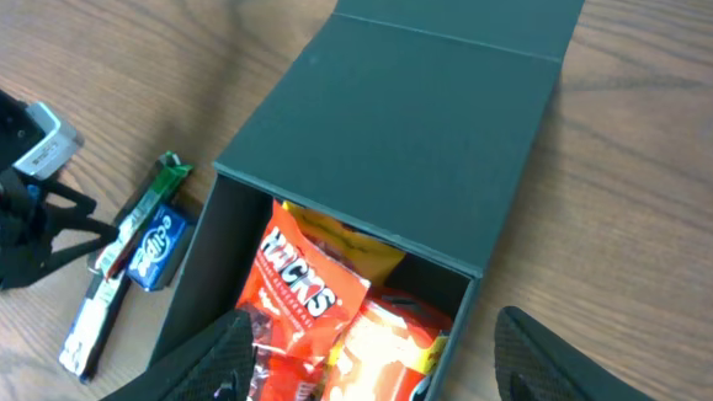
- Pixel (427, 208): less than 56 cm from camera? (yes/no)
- Yes.
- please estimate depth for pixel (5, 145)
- 27.8 cm.
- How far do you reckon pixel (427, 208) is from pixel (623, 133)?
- 15.7 cm.
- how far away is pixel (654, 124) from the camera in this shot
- 26.9 cm.
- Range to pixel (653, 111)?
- 27.0 cm.
